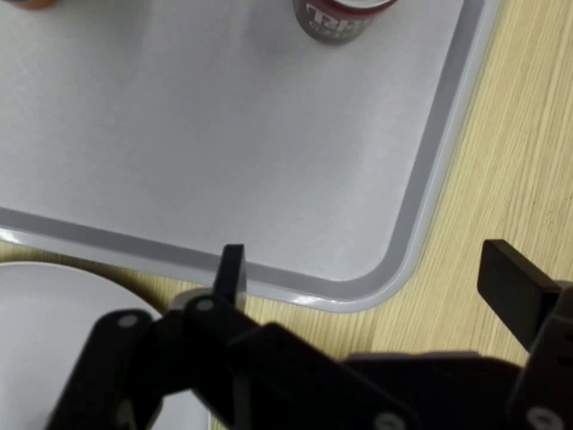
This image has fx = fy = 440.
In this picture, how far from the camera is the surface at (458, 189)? 33.2 cm
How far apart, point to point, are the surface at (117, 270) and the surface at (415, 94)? 26.0 cm
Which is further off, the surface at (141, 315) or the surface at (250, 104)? The surface at (250, 104)
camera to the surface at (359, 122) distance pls 31.8 cm
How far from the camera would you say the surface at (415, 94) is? 31.4 cm
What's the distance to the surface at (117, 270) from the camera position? 33.8 cm
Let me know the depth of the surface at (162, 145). 31.7 cm
